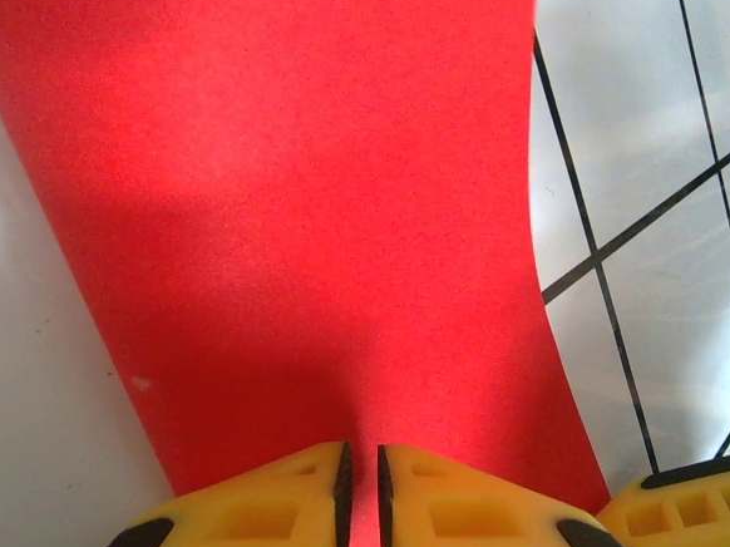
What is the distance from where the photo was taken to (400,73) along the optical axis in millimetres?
108

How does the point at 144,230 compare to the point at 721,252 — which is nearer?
the point at 144,230

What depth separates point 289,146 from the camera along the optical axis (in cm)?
9.1

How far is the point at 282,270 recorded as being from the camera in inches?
3.51

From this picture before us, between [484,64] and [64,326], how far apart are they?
0.353ft

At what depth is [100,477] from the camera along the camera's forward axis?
0.073 metres

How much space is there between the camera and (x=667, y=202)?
17.9 cm

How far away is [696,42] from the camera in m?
0.199

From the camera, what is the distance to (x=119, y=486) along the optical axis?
0.244 ft

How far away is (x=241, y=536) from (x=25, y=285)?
47 millimetres

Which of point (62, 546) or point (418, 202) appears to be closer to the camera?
point (62, 546)

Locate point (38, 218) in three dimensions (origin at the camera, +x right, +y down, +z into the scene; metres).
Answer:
(-0.047, -0.008, 0.071)

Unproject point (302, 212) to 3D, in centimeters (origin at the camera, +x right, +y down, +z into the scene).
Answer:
(-1.1, -1.1, 9.2)

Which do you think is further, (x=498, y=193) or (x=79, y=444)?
(x=498, y=193)

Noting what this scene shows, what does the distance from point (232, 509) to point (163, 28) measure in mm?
75

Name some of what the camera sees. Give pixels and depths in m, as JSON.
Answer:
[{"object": "paper", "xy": [310, 169], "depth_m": 0.093}]

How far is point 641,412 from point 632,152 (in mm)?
86

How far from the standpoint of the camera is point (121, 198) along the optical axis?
75 millimetres
